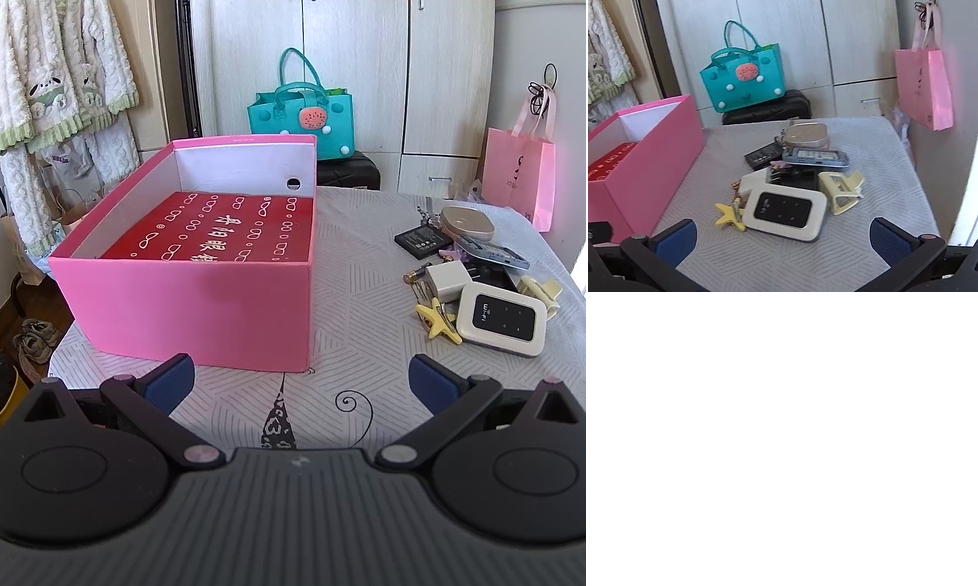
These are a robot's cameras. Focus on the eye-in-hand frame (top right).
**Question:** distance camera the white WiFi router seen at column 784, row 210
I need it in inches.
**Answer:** 11.9 in

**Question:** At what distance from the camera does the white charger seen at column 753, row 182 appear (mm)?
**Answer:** 358 mm

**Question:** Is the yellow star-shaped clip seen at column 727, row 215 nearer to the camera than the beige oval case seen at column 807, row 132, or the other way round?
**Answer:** the yellow star-shaped clip

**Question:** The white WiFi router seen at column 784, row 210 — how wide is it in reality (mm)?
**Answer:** 58 mm

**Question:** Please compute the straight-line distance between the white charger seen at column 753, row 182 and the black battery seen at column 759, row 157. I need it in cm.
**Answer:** 9.7 cm

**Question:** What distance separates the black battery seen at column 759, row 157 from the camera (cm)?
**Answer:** 44.9 cm

